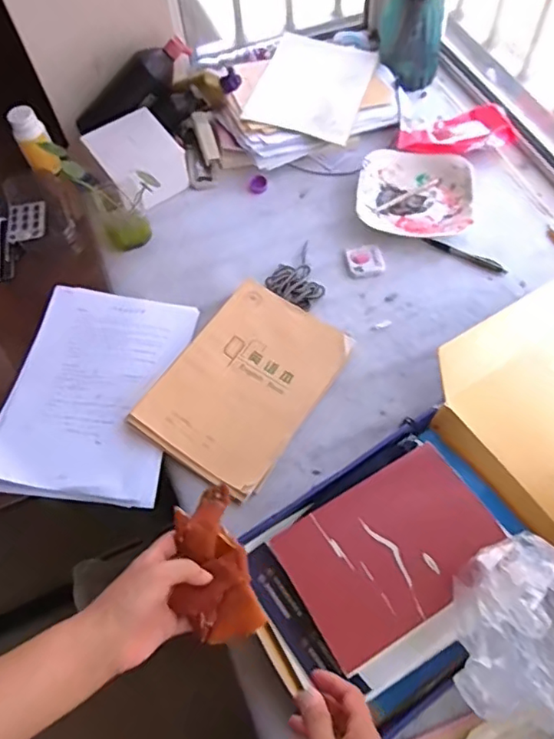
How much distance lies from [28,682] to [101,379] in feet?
1.33

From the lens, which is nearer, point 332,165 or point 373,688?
point 373,688

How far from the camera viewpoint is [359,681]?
53.2 cm

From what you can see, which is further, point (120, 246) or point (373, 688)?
point (120, 246)

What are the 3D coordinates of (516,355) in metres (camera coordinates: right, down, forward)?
(0.287, -0.017, 0.671)

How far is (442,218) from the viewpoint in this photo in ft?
2.84

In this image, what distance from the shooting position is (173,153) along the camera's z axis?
908 mm

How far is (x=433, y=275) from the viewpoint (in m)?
0.84

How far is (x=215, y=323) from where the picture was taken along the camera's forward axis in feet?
2.52

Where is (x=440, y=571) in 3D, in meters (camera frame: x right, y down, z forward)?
(0.162, 0.200, 0.555)

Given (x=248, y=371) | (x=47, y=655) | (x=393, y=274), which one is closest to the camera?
(x=47, y=655)

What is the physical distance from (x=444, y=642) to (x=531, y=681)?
81mm

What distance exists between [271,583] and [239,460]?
0.15m

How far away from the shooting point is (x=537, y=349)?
0.67 m

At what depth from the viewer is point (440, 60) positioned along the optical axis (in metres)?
1.04

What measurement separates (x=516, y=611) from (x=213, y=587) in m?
0.28

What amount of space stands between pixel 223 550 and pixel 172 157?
0.65 metres

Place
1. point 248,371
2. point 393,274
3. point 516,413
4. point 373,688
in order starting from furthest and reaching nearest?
point 393,274
point 248,371
point 516,413
point 373,688

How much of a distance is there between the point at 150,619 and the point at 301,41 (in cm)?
99.2

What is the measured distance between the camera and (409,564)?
1.847ft

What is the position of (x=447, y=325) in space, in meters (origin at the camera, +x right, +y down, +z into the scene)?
(0.242, -0.062, 0.796)

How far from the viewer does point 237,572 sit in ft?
1.60
